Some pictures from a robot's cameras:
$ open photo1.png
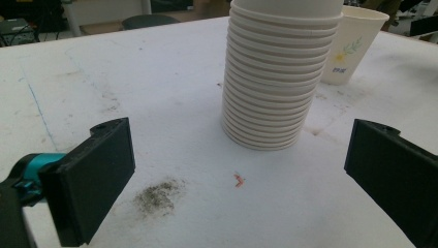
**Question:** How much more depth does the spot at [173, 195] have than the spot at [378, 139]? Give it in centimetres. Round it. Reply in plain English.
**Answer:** The spot at [173, 195] is 6 cm farther back.

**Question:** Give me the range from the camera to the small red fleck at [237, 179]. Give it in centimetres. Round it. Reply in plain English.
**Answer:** Looks like 16 cm.

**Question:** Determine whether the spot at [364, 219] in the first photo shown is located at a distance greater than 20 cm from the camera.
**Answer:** No

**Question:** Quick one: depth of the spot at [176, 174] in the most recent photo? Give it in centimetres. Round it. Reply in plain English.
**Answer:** It's about 16 cm away.

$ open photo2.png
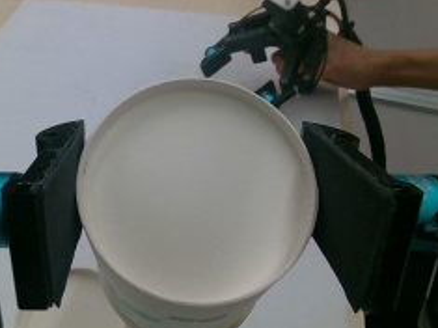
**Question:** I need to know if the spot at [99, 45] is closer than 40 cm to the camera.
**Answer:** No

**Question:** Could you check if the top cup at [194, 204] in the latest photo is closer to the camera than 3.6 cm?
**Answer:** No

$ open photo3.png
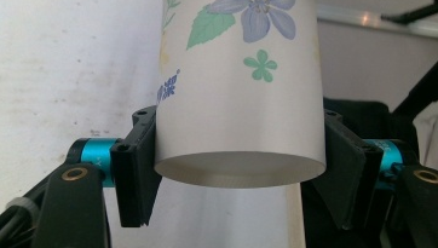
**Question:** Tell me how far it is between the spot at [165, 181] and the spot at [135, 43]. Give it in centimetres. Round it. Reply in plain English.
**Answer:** About 15 cm.

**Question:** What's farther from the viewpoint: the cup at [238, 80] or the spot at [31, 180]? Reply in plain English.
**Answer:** The spot at [31, 180], it's more distant.

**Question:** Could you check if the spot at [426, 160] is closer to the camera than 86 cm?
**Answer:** Yes

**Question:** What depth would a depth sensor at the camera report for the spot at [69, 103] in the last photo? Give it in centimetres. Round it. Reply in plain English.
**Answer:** That's 23 cm.

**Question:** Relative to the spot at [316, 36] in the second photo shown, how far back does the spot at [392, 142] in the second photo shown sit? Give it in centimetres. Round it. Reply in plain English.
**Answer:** Around 101 cm deeper.

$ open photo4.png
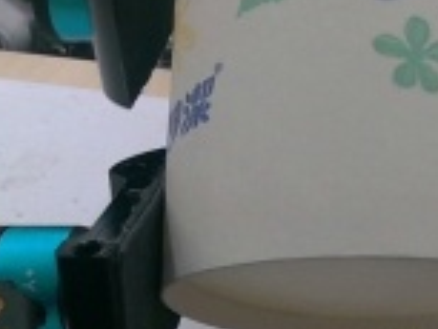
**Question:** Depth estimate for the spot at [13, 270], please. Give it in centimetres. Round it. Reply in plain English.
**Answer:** Around 9 cm.

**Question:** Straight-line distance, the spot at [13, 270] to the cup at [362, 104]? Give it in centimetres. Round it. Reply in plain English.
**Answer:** About 5 cm, straight-line.

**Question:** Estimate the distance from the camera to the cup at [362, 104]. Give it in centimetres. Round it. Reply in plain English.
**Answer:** 7 cm, roughly.

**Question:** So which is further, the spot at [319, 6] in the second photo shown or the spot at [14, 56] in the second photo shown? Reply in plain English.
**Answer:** Looks like the spot at [14, 56] in the second photo shown.

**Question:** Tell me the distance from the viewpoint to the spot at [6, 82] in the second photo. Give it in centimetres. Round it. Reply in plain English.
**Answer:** Its depth is about 51 cm.

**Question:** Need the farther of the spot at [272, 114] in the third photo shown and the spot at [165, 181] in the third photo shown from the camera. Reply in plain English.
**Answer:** It would be the spot at [165, 181] in the third photo shown.

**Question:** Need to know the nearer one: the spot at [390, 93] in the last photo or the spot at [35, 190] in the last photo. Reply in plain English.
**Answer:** The spot at [390, 93] in the last photo is closer to the camera.

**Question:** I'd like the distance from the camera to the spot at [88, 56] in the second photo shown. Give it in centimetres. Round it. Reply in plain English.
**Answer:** Looks like 56 cm.

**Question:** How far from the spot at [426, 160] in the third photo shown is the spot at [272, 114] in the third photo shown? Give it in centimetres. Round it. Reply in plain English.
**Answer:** Approximately 40 cm.

